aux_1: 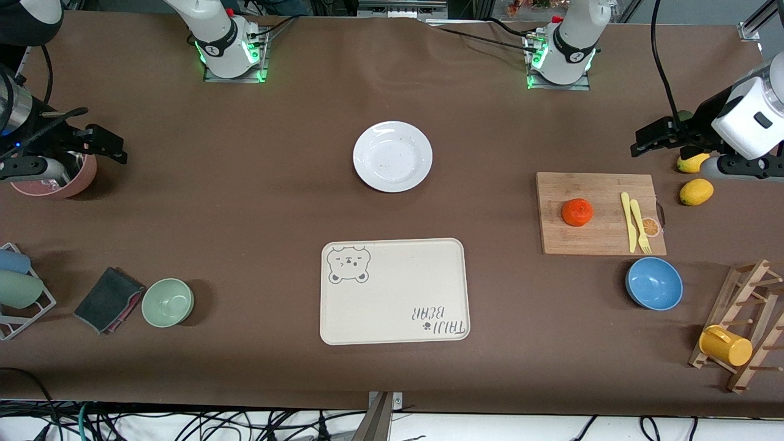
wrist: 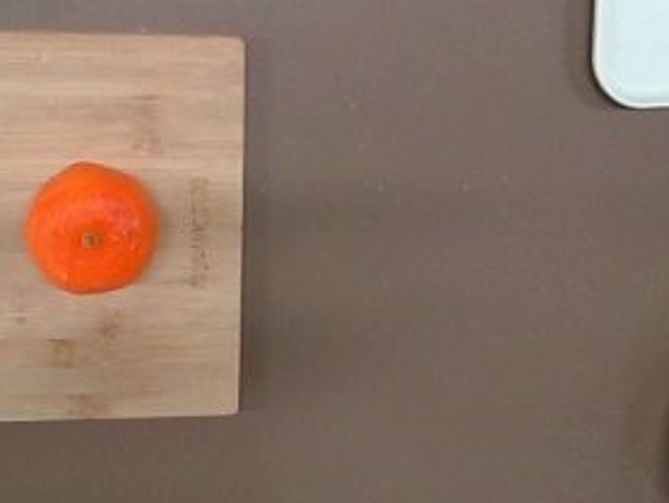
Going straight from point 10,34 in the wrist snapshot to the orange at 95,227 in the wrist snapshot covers 12.5cm.
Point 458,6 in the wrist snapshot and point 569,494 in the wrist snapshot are 34.9cm apart.
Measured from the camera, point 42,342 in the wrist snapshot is 56.1cm away.
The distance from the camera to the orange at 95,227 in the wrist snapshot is 49.2cm.
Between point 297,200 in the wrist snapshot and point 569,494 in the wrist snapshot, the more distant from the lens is point 569,494 in the wrist snapshot.
